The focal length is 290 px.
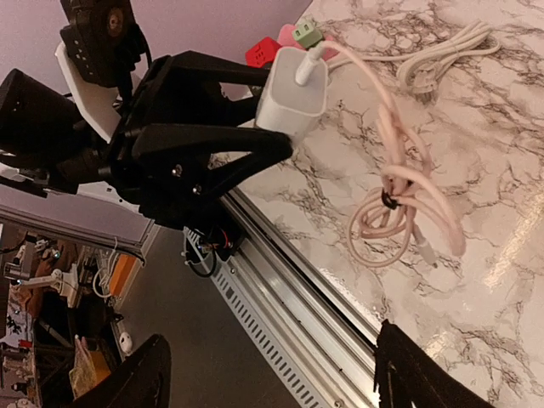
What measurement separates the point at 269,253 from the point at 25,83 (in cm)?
39.1

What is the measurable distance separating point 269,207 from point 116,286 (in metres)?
0.56

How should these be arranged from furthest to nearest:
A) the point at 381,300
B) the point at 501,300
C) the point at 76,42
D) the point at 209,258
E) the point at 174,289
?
the point at 174,289 > the point at 209,258 > the point at 381,300 > the point at 501,300 > the point at 76,42

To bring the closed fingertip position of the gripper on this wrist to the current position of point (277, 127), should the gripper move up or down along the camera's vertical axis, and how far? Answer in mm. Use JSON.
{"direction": "up", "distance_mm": 87}

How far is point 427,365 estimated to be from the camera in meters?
0.07

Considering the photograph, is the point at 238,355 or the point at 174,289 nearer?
the point at 238,355

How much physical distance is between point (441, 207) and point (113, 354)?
103.9 cm

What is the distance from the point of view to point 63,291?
3.452ft

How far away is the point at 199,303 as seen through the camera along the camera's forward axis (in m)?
0.53

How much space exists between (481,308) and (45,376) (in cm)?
350.6

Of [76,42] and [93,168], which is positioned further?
[93,168]

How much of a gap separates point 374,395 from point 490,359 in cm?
14.3

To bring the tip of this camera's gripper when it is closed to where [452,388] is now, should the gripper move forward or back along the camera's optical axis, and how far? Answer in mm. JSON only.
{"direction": "back", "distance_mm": 40}

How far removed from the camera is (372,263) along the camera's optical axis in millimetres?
329

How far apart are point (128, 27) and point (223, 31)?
21.73 inches

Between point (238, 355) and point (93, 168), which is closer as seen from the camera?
point (93, 168)

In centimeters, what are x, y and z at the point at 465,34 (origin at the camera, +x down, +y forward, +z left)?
(-22.4, 28.5, -26.7)

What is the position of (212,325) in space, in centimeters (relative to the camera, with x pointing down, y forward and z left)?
(22.2, 49.2, 9.6)

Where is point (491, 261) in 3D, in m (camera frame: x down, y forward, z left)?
(0.064, 0.247, -0.244)

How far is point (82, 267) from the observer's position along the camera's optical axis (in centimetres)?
106.2

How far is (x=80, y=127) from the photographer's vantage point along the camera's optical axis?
181 mm

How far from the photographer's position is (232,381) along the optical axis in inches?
16.79

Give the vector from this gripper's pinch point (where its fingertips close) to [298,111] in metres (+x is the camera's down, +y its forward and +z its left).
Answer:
(-0.091, 0.031, -0.014)

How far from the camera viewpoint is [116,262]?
78.1 cm

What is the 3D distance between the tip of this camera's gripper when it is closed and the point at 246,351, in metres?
0.38

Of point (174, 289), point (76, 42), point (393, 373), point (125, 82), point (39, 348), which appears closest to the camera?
point (393, 373)

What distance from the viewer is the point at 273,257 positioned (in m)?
0.45
